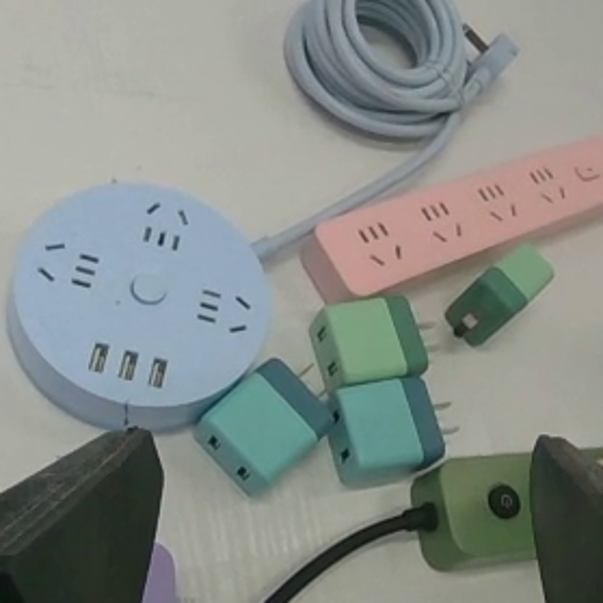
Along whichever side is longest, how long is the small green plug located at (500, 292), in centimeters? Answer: 6.2 centimeters
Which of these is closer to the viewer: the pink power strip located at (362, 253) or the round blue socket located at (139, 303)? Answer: the round blue socket
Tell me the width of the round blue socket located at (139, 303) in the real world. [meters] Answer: 0.104 meters
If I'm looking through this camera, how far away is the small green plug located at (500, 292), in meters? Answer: 0.420 meters
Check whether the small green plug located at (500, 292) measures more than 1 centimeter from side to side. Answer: yes
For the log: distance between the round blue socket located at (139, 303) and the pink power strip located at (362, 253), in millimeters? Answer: 114 millimeters
